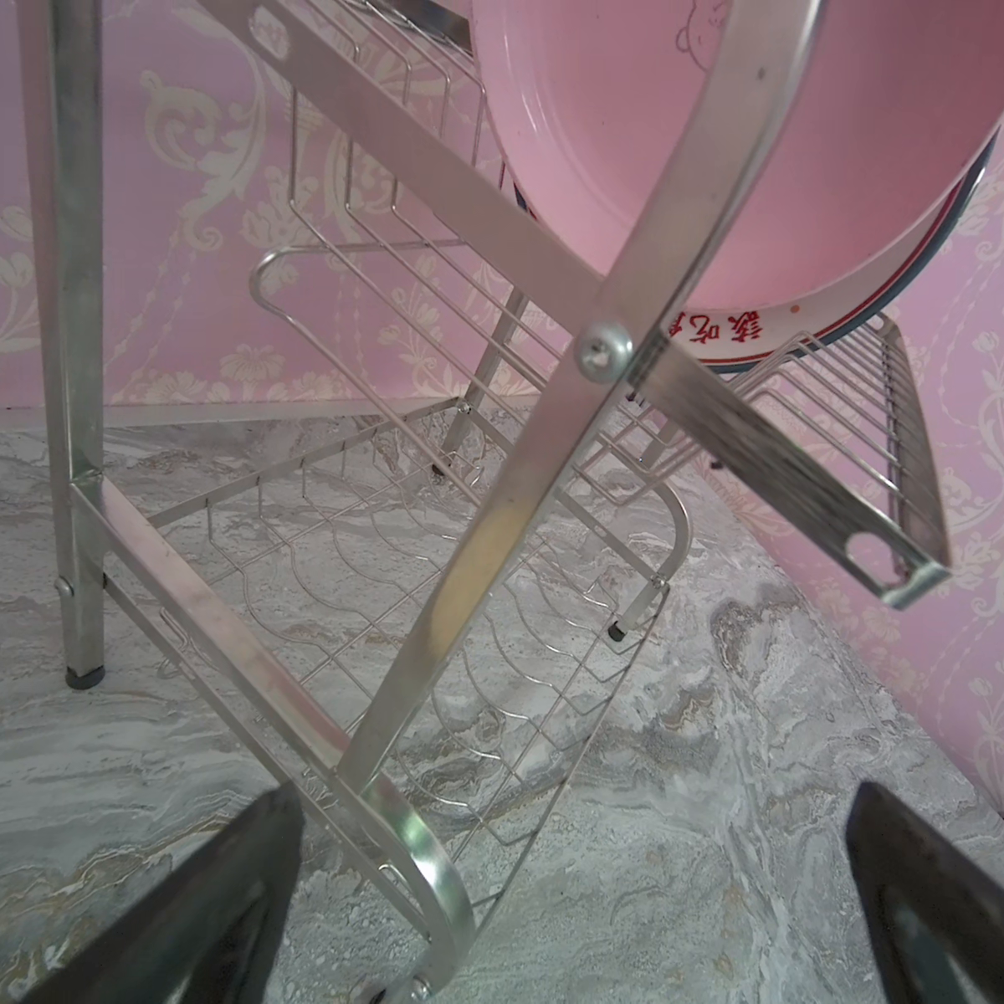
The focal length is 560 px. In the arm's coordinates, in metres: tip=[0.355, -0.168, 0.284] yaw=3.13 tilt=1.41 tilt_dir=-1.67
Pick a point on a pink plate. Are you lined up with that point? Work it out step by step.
Pink plate: pixel (594, 71)
Spot straight below the gripper: below the image
Offset right in the image ≈ -0.035 m
Offset up in the image ≈ 0.245 m
Image right, in the arm's axes = (cos(yaw), sin(yaw)) = (cos(3.13), sin(3.13)) = (-1.000, 0.012)
Image up, in the arm's axes = (-sin(yaw), cos(yaw)) = (-0.012, -1.000)
Move = offset right · image right + offset up · image up = -0.035 · (-1.000, 0.012) + 0.245 · (-0.012, -1.000) = (0.032, -0.245) m
Goal = tip + move = (0.355, -0.168) + (0.032, -0.245) = (0.387, -0.413) m
Length of the move = √(0.032² + (-0.245)²) = 0.247 m
Lined up (within 0.02 m)? 0.247 ≥ 0.02, so no
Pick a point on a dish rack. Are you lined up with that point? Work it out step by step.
Dish rack: pixel (405, 597)
Spot straight below the gripper: below the image
Offset right in the image ≈ -0.006 m
Offset up in the image ≈ 0.260 m
Image right, in the arm's axes = (cos(yaw), sin(yaw)) = (cos(3.13), sin(3.13)) = (-1.000, 0.012)
Image up, in the arm's axes = (-sin(yaw), cos(yaw)) = (-0.012, -1.000)
Move = offset right · image right + offset up · image up = -0.006 · (-1.000, 0.012) + 0.260 · (-0.012, -1.000) = (0.003, -0.260) m
Goal = tip + move = (0.355, -0.168) + (0.003, -0.260) = (0.358, -0.428) m
Length of the move = √(0.003² + (-0.260)²) = 0.260 m
Lined up (within 0.02 m)? 0.260 ≥ 0.02, so no
